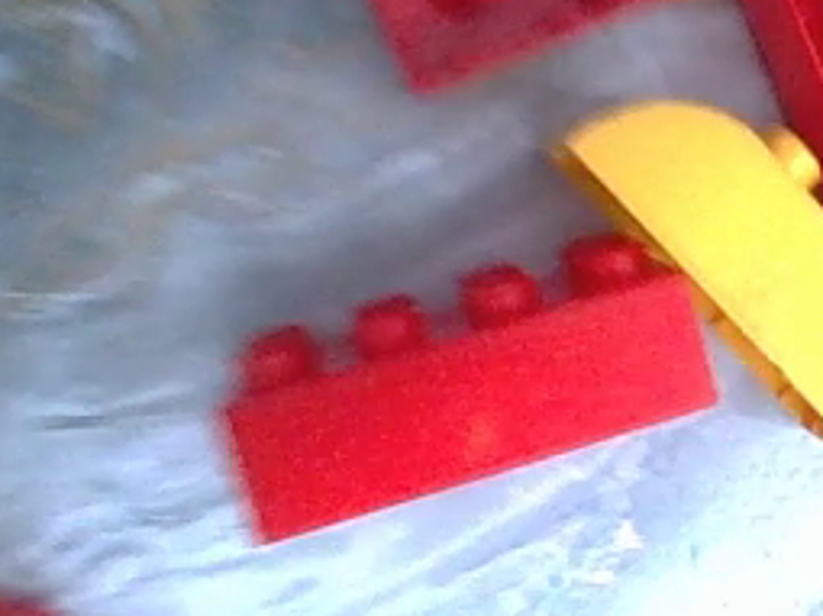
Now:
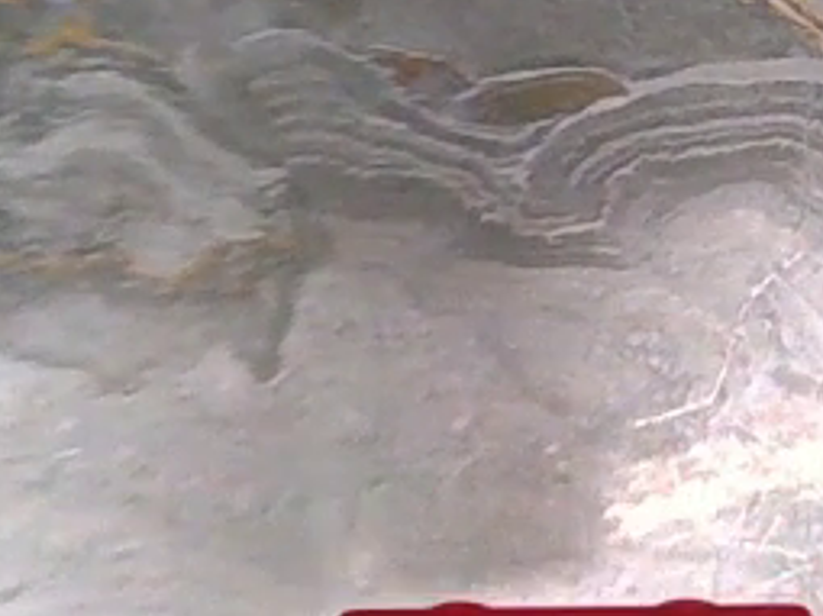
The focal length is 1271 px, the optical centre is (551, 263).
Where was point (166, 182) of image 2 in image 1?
out of view
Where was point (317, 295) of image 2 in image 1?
out of view
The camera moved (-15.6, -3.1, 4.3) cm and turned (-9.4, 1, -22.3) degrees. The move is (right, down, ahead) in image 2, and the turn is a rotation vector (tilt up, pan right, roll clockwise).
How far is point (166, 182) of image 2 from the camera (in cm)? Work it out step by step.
Match in image 1: out of view, so can't triangulate
Depth by eye ~ 13.2 cm
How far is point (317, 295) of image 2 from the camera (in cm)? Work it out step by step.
Match in image 1: out of view, so can't triangulate
Depth by eye ~ 13.7 cm
